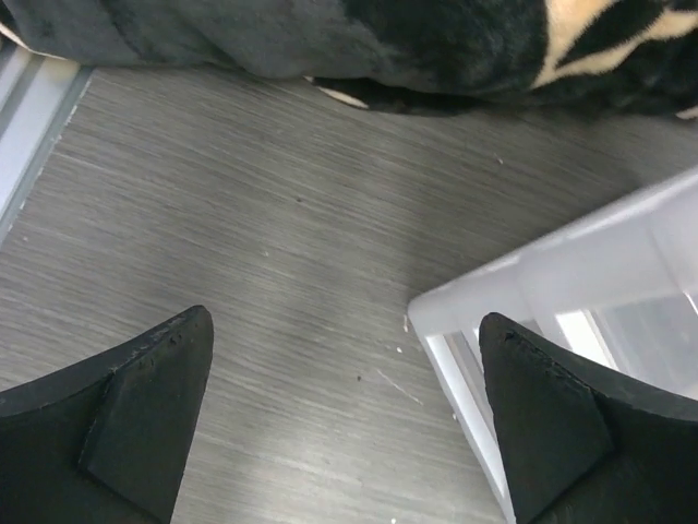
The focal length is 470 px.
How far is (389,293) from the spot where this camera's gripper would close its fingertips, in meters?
0.164

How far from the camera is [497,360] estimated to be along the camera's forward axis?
0.129 m

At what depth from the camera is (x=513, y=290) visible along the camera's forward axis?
0.192 m

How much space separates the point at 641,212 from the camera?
0.425ft

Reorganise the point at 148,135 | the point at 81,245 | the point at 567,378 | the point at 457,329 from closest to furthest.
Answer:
the point at 567,378, the point at 457,329, the point at 81,245, the point at 148,135

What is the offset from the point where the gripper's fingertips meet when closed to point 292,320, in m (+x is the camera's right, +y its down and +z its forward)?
(-0.033, 0.018, 0.144)

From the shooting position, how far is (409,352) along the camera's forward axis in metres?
0.305

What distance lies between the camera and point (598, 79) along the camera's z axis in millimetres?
269

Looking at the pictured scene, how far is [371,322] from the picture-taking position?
0.303m

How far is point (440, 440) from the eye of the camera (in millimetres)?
296

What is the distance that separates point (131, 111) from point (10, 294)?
0.429ft

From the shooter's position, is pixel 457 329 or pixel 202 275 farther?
pixel 202 275

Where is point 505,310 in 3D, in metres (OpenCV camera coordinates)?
(0.068, 0.021, 0.203)

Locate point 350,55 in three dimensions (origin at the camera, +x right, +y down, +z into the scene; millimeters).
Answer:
(1, -111, 254)

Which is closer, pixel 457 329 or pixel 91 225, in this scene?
pixel 457 329

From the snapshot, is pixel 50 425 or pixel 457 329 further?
pixel 457 329

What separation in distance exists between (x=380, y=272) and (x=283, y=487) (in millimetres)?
143

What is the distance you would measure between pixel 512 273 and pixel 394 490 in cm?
16.7

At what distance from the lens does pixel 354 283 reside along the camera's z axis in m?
0.307

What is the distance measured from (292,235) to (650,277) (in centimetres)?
21.4

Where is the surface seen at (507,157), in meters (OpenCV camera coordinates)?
(0.119, -0.078, 0.351)

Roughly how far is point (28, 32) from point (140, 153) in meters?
0.096

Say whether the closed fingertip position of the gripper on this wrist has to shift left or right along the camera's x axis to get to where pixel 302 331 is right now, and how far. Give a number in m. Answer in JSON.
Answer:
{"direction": "left", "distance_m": 0.027}

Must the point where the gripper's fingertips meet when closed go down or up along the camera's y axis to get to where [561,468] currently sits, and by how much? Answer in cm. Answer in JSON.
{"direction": "down", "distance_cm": 2.1}

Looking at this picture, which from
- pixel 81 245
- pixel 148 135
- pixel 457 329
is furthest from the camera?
pixel 148 135

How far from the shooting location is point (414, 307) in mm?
298

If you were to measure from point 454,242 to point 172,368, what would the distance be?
24.5cm
